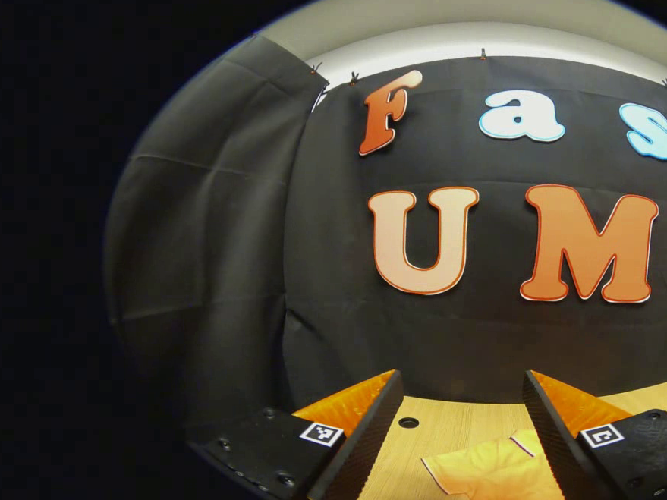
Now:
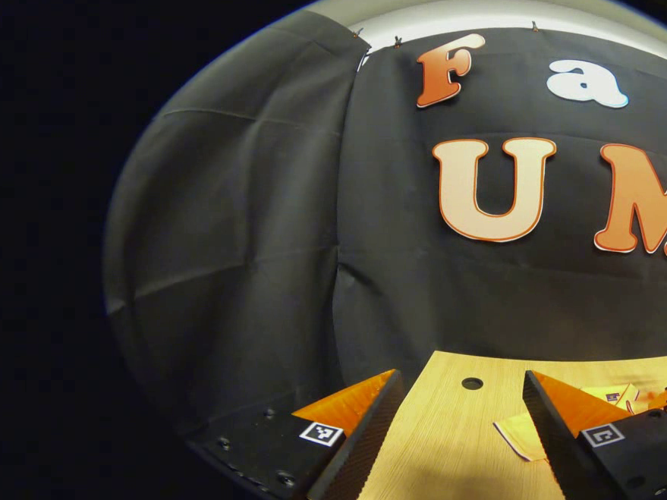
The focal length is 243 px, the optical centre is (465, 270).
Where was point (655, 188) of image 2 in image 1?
[588, 229]
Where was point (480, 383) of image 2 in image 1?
[417, 422]
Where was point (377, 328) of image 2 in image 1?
[323, 369]
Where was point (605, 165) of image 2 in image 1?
[530, 210]
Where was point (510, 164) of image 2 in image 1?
[435, 216]
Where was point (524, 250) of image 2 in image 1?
[452, 302]
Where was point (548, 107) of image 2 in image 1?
[477, 149]
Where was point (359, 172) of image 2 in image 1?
[302, 224]
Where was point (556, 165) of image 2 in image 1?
[480, 215]
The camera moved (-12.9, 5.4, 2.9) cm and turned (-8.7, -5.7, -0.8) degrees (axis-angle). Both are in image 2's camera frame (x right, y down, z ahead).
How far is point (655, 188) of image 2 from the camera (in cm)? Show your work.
Match in image 1: (588, 229)
Lens distortion: too large to triangulate
Estimated depth ≈ 44.8 cm
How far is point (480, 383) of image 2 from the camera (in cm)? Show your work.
Match in image 1: (417, 422)
Lens distortion: too large to triangulate
Estimated depth ≈ 55.4 cm
